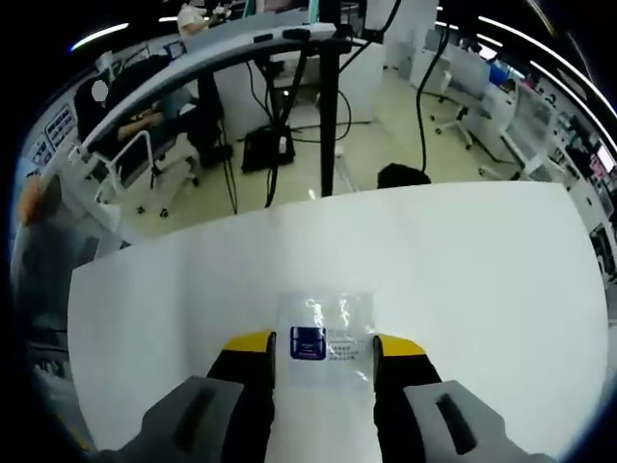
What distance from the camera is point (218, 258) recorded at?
140mm

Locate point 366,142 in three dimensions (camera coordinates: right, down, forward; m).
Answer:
(0.340, -0.755, 1.389)

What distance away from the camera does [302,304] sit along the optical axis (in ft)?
0.410

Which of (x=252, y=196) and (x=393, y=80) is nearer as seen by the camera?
(x=252, y=196)

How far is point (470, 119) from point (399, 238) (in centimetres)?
215.1

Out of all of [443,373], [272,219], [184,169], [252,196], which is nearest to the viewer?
[443,373]

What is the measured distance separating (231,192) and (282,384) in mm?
1265

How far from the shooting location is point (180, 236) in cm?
14.8

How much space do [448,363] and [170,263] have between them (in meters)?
0.228

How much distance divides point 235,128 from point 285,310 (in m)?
1.514

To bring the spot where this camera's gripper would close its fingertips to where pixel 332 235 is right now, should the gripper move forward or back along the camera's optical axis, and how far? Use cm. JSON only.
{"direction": "forward", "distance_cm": 2.1}

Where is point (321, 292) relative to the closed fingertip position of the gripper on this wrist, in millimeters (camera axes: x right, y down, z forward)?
(-12, -23, 1)

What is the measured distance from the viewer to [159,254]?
5.52 inches

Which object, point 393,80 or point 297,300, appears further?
point 393,80

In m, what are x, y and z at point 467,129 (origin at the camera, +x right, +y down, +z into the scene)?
(1.482, -1.147, 1.451)

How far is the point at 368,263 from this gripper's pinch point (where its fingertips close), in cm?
4.7

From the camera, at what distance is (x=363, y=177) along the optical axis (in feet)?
3.958

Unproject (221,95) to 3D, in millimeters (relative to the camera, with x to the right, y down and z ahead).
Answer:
(-656, -951, 953)

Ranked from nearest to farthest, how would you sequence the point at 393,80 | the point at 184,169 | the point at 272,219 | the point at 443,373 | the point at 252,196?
the point at 443,373 → the point at 272,219 → the point at 252,196 → the point at 184,169 → the point at 393,80

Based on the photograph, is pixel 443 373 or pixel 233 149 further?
pixel 233 149

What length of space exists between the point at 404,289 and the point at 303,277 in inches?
2.74

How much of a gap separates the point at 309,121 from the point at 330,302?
5.378 ft

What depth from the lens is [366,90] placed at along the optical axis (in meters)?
1.220

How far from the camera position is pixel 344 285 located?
0.430ft

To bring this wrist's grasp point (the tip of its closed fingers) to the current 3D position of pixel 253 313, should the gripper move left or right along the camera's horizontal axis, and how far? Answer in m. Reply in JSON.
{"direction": "left", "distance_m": 0.056}

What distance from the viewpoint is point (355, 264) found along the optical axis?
0.453 ft

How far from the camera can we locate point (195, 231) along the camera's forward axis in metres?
0.151
